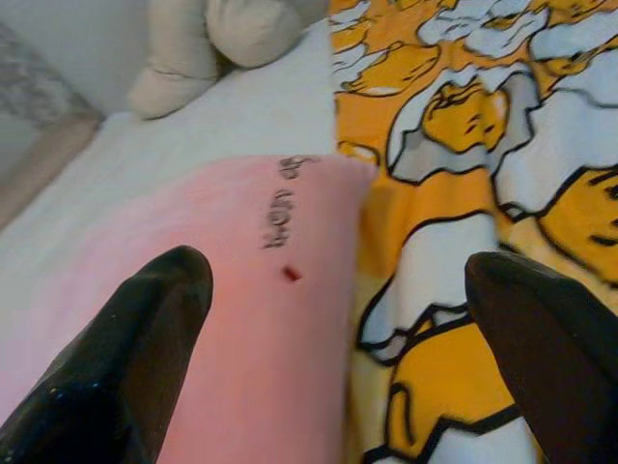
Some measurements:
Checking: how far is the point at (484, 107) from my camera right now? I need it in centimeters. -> ~39.3 centimeters.
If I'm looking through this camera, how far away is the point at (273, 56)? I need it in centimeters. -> ~88.6 centimeters.
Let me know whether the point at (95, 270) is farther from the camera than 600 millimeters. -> Nope.
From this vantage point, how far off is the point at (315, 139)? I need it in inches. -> ~20.9 inches.
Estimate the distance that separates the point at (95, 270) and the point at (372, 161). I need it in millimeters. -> ~284 millimeters.
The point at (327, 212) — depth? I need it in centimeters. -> ~26.4 centimeters.
